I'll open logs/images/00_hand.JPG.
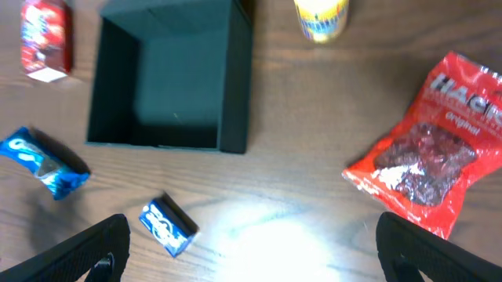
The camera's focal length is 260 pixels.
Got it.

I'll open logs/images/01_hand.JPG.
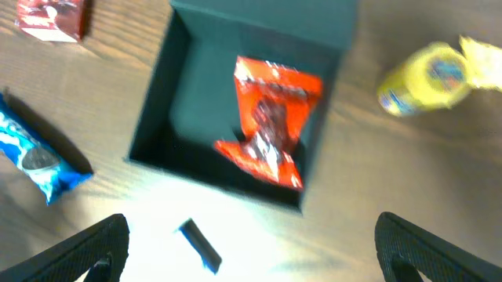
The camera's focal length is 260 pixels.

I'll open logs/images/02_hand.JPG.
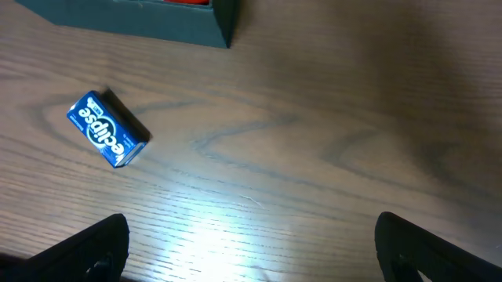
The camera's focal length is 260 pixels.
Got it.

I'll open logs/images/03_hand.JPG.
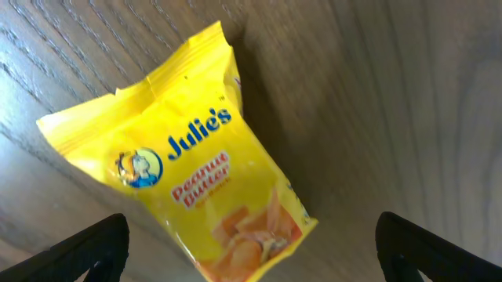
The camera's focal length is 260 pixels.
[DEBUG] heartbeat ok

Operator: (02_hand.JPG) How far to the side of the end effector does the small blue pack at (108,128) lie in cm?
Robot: 14.1 cm left
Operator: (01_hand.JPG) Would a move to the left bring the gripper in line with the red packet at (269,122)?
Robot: no
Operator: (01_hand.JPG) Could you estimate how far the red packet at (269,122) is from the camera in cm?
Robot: 29.2 cm
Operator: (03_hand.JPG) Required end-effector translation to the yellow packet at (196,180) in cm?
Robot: 1.8 cm left, 2.2 cm up, 0.2 cm forward
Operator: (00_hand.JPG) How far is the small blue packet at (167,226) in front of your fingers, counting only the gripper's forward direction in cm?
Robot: 18.9 cm
